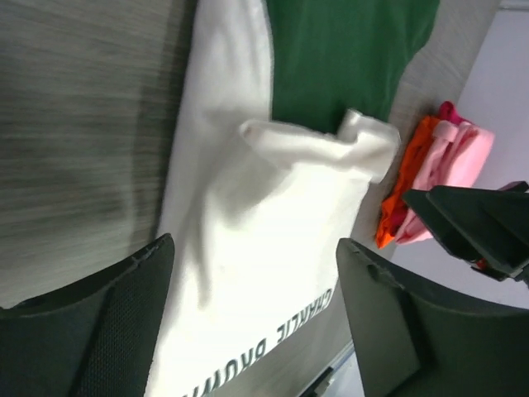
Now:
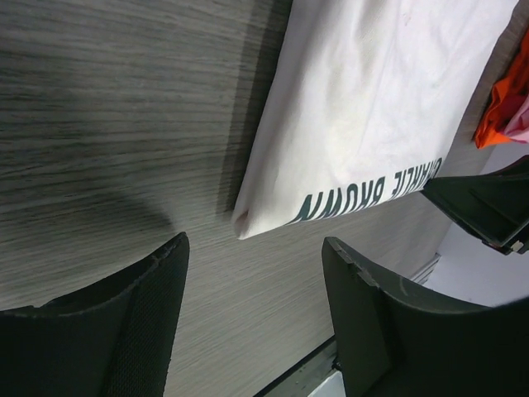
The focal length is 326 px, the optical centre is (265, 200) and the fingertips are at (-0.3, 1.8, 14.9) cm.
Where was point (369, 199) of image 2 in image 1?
[252, 360]
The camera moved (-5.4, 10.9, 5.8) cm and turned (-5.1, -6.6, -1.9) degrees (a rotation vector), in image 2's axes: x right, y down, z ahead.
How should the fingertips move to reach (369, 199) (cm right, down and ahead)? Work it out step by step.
Same point in image 1: (252, 360)
Lens distortion: small
With the camera's turn undone = (252, 360) rotated by (5.1, 6.6, 1.9) degrees = (285, 326)
Disparity in y = 326 − 199 = 127 px
Pixels from centre = 326 − 200 = 126 px
Depth = (focal length × move down − pixels from centre × move ahead) / disparity = (326 × 10.9 − 126 × 5.8) / 127 = (3553.4 − 730.8) / 127 = 2822.6 / 127 = 22.2 cm
Right of the camera = (x − centre x) × depth / focal length = (369 − 265) × 22.2 / 326 = 7.1 cm
Down from the camera = (y − centre y) × depth / focal length = (199 − 200) × 22.2 / 326 = -0.1 cm
From the fingertips = (right, down, depth) − fingertips = (7.1, -0.1, 22.2) − (-0.3, 1.8, 14.9) = (7.4, -1.9, 7.3) cm
Between the fingers? no
